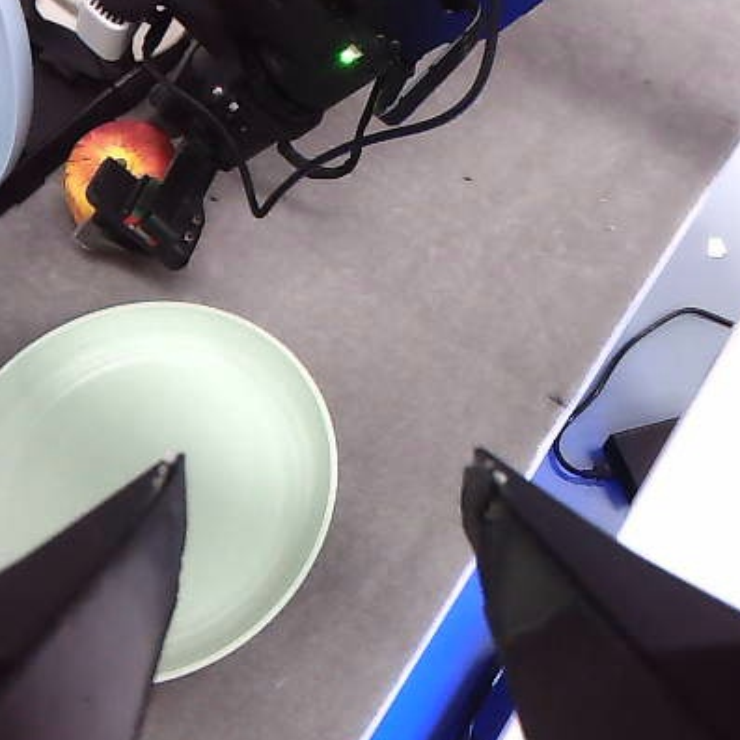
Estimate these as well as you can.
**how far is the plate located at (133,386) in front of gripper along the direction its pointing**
approx. 31.7 centimeters

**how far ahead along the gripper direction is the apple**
approx. 37.7 centimeters

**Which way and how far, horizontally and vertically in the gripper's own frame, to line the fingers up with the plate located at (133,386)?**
10.9 centimeters to the left, then 13.6 centimeters down

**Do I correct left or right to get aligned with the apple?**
left

